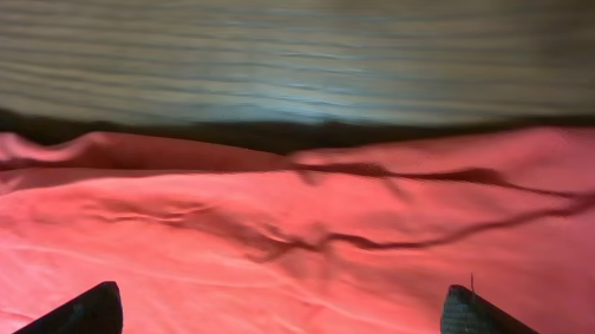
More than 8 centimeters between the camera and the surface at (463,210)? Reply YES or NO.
YES
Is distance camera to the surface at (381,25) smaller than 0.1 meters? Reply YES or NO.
NO
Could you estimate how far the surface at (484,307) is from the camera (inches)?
~3 inches
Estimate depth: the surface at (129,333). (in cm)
~27 centimeters
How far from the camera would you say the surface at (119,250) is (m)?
~0.23 meters
